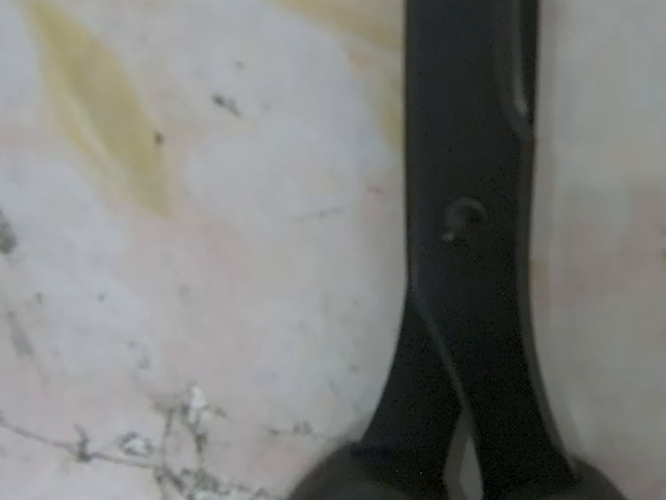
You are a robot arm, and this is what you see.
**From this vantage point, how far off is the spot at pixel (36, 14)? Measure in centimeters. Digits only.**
8.0

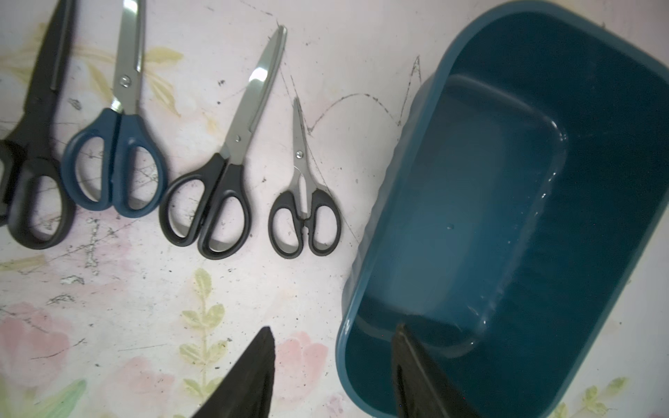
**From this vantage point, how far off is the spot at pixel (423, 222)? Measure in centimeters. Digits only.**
20.3

